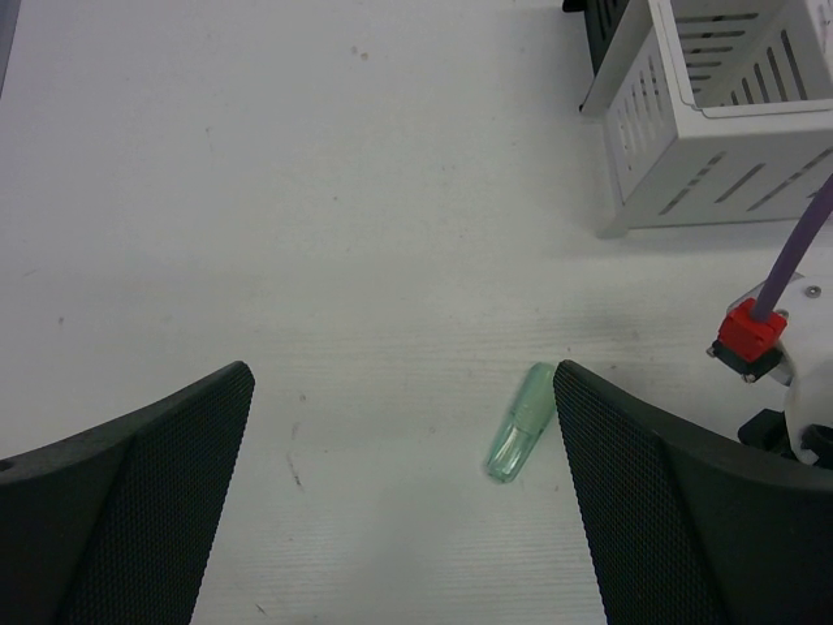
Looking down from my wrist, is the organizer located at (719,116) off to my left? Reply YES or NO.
NO
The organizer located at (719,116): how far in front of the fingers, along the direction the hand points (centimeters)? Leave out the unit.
16.6
